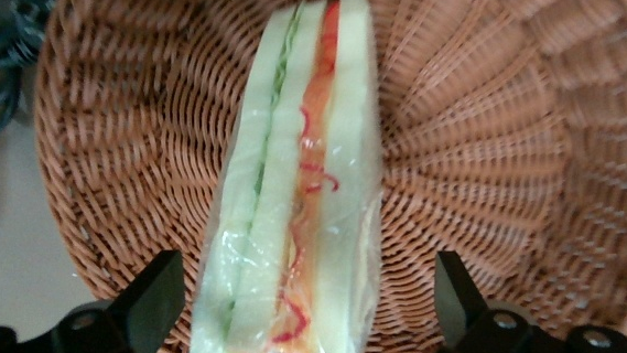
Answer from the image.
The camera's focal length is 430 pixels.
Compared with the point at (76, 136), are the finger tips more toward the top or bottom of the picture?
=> The finger tips are nearer the bottom of the picture than the point at (76, 136).
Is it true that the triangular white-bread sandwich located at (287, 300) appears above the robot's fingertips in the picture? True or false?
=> False.
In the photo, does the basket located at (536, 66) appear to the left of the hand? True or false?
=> false
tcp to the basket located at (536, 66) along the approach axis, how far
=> About 4.9 centimeters.
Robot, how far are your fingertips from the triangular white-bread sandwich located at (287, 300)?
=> 3.2 centimeters, roughly.
